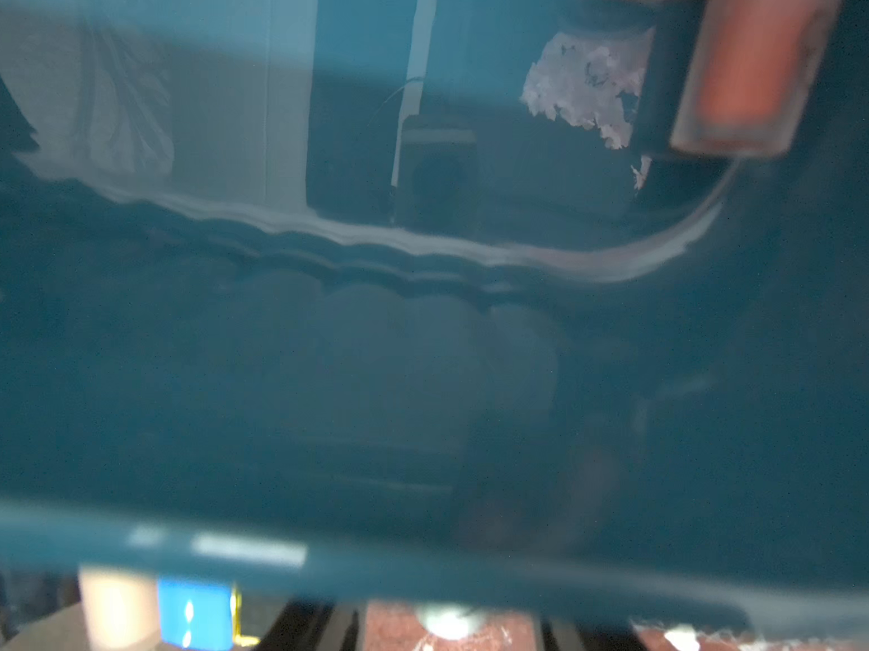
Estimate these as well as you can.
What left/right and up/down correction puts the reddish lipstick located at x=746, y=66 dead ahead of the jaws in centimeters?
Right by 4.9 cm and up by 9.5 cm
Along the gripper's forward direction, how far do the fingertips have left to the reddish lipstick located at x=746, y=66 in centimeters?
Approximately 1.2 cm
